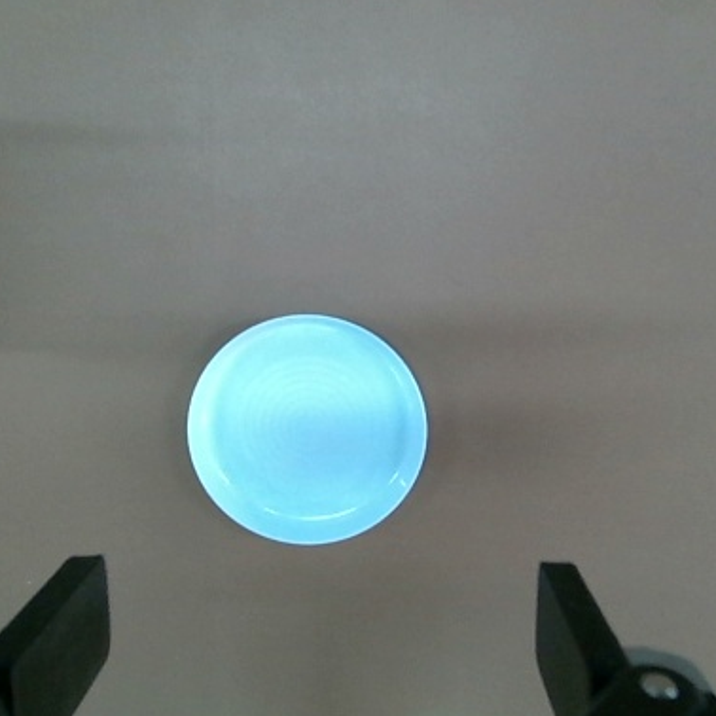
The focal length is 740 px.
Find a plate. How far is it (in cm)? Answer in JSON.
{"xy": [307, 415], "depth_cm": 58.0}
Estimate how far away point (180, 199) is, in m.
0.55
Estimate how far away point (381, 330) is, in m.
0.57
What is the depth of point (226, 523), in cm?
59.4
